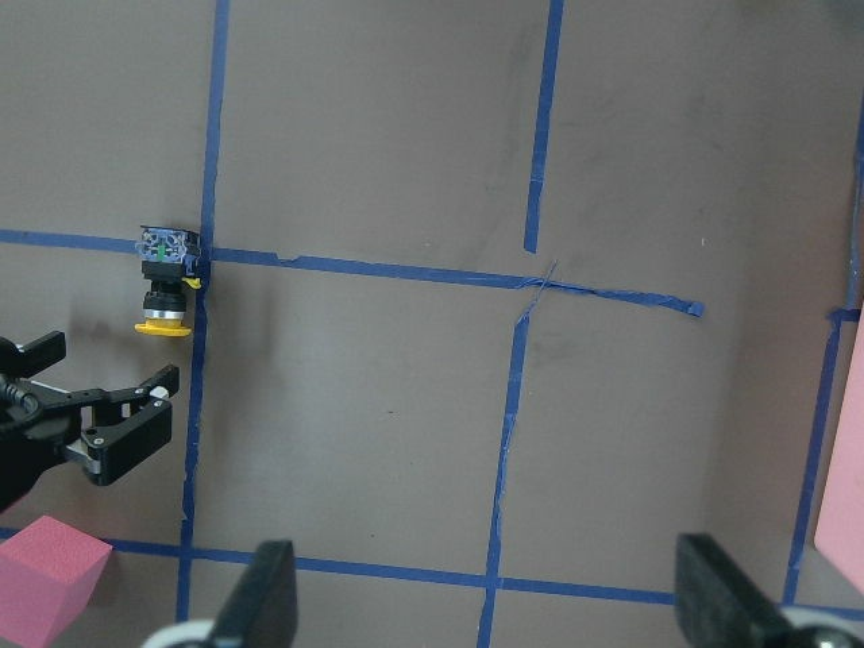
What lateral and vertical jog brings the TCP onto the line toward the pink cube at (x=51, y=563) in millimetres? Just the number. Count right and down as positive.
[-289, 142]
